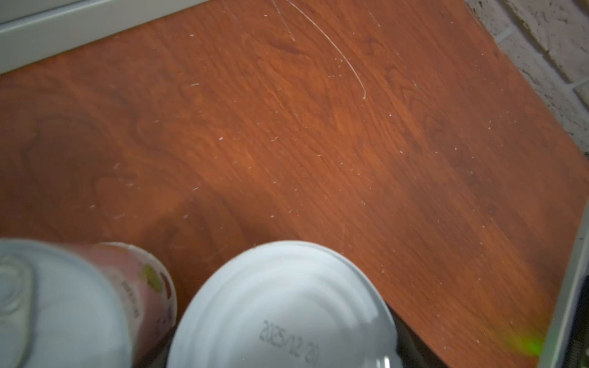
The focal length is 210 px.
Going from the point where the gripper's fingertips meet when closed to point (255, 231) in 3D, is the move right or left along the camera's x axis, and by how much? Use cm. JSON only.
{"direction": "left", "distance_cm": 2.2}

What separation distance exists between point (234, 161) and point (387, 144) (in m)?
0.140

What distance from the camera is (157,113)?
0.461ft

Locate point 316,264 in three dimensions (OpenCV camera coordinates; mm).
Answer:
(10, 24, 74)

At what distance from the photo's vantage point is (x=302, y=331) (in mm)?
70

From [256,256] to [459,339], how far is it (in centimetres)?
20.2

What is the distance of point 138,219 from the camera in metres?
0.124

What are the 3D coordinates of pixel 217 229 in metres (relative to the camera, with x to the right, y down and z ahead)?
(-0.047, 0.023, 0.135)

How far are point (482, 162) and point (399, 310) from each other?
18.3 centimetres

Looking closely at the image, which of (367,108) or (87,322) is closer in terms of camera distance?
(87,322)

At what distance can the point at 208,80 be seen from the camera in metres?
0.156

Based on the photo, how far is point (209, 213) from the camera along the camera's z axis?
0.446 ft

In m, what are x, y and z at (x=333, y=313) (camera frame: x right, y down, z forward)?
(0.016, 0.040, 0.072)

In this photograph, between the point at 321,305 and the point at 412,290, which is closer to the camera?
the point at 321,305

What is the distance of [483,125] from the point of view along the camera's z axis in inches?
9.45

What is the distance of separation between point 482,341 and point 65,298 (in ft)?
0.896

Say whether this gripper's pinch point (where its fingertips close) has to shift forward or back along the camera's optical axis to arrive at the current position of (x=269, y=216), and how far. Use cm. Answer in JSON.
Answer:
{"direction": "forward", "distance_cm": 5.3}

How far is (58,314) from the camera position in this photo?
0.062 metres

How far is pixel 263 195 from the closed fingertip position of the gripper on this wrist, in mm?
75

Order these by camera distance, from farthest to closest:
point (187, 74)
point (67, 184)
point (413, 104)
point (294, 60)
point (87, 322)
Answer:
point (413, 104) > point (294, 60) > point (187, 74) > point (67, 184) > point (87, 322)

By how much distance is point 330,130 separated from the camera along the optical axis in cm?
17.8

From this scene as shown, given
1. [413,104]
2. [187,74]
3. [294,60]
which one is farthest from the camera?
[413,104]

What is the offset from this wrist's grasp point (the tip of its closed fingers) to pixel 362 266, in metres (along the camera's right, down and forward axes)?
(0.057, 0.002, 0.064)

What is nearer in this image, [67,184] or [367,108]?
[67,184]

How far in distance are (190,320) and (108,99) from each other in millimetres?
144

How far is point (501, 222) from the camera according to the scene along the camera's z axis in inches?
8.41

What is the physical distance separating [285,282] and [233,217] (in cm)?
7.8
